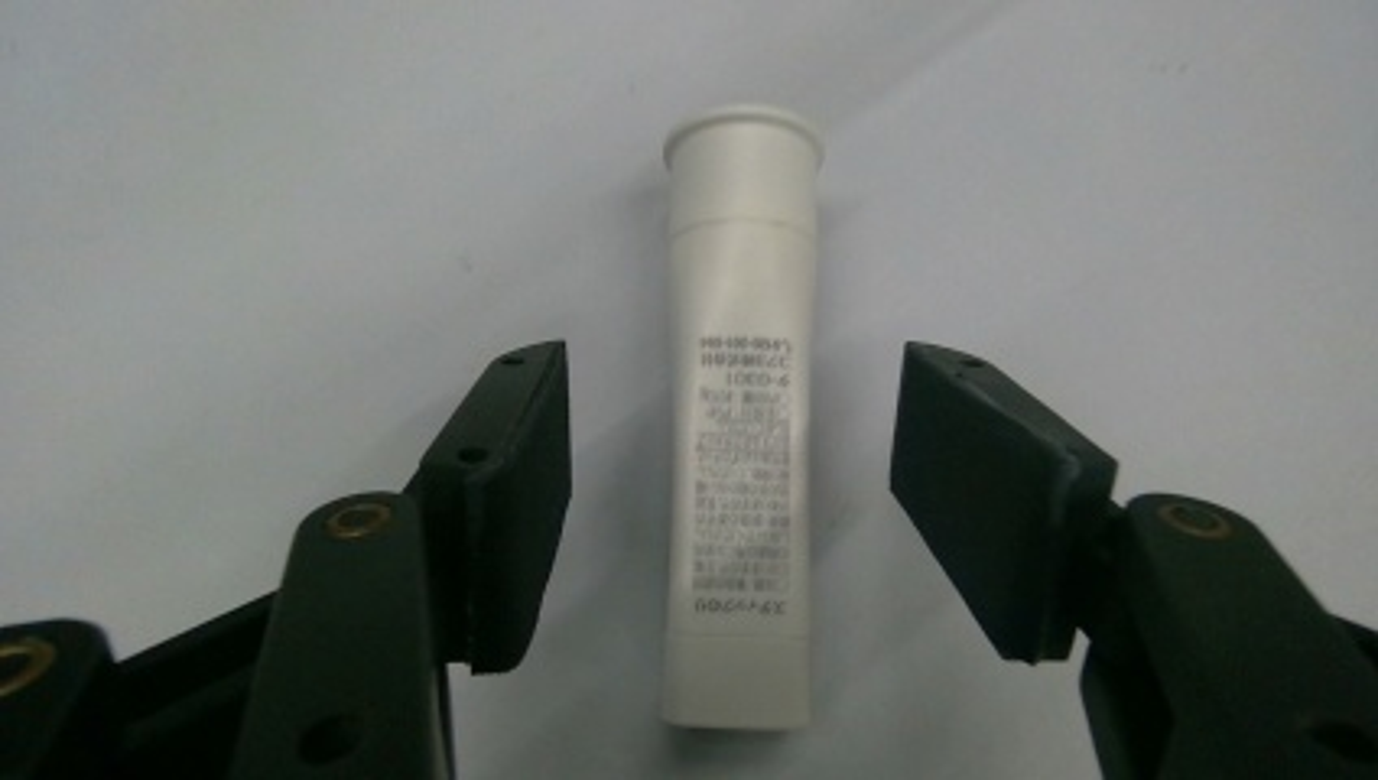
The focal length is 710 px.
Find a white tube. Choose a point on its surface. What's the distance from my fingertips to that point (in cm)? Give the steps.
Where the fingertips would meet: pixel (752, 403), depth: about 11.2 cm
White tube: pixel (742, 154), depth: about 10.7 cm
Forward = object depth - fingertip depth = 10.7 - 11.2 = -0.5 cm
Right of the fingertips: about -0.2 cm
Down from the fingertips: about -3.8 cm
Distance = sqrt(forward^2 + right^2 + down^2) = sqrt((-0.5)^2 + (-0.2)^2 + (-3.8)^2) = 3.8 cm
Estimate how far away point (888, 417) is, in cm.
12.3
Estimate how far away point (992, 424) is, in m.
0.081
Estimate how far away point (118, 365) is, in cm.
12.6
